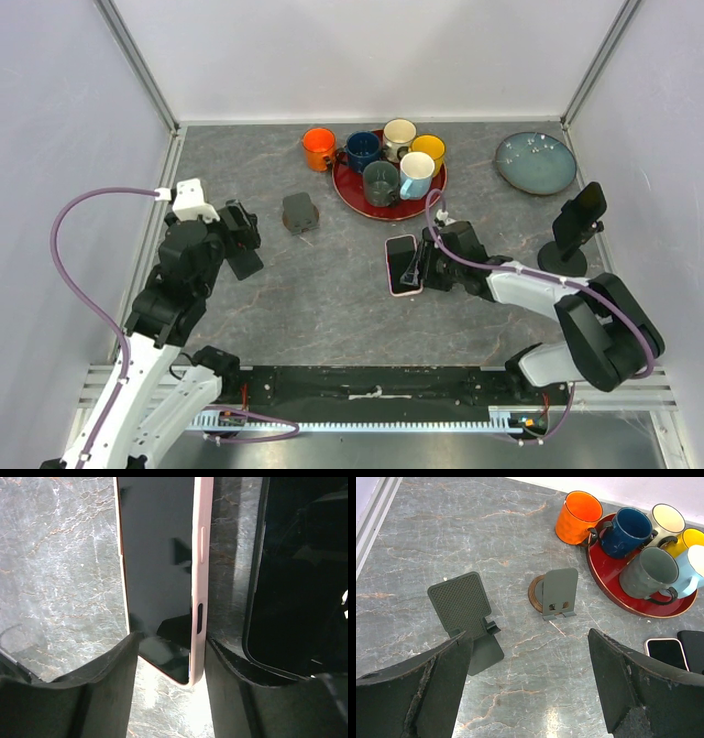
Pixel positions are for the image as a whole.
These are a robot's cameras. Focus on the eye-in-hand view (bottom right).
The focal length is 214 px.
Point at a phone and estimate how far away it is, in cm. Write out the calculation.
Location: (665, 652)
Endpoints: (645, 642), (683, 655)
Apparent span = sqrt((683 - 645)^2 + (655 - 642)^2) = 40 px
Physical span ≈ 8.9 cm
Depth = focal length * physical span / apparent span = 214 * 8.9 / 40 = 47.6 cm
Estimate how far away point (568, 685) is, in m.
0.393
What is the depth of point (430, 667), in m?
0.089
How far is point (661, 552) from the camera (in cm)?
44.8
